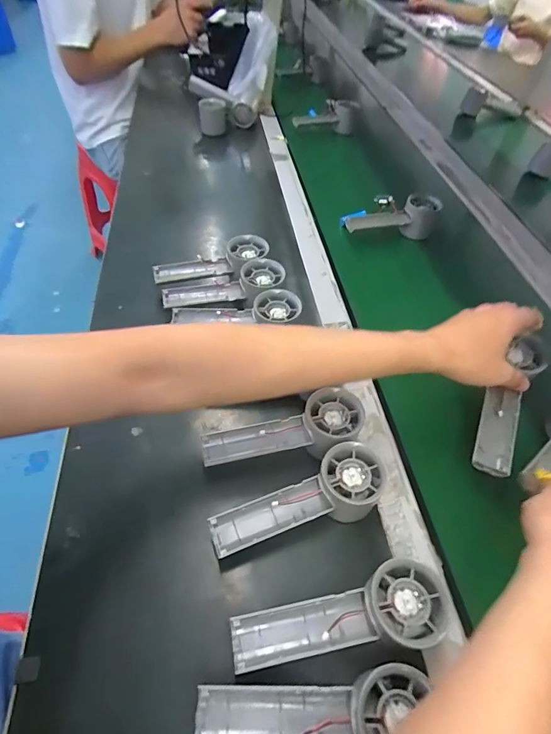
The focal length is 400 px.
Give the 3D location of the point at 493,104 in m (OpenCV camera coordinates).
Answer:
(0.575, -0.695, 1.051)

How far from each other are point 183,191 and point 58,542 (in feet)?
2.228

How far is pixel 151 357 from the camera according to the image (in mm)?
285

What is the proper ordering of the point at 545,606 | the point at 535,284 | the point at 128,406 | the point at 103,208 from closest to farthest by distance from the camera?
1. the point at 545,606
2. the point at 128,406
3. the point at 535,284
4. the point at 103,208

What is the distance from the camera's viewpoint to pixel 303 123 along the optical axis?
2.900 ft

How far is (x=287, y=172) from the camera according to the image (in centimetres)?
76.3

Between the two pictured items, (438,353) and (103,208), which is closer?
(438,353)

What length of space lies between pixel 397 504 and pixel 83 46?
111.8 cm

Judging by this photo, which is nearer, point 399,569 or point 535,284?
point 399,569

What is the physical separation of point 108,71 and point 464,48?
130.2 centimetres

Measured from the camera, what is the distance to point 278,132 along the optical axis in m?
0.846

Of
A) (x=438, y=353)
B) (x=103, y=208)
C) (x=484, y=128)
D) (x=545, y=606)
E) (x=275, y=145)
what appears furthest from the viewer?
(x=103, y=208)

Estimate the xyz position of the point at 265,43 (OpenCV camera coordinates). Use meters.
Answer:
(-0.020, -0.667, 0.820)

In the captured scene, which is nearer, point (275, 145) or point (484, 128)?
point (275, 145)

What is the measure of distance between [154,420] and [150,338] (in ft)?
0.521

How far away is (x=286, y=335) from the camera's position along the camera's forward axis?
1.040 ft

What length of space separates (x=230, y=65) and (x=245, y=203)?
393 millimetres

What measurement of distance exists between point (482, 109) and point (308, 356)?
43.83 inches

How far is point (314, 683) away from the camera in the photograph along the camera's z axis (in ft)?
0.906

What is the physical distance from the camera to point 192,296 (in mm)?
519

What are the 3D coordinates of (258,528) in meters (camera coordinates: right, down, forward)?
(-0.015, 0.142, 0.350)

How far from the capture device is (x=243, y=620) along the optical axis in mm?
299

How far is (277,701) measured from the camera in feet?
0.889
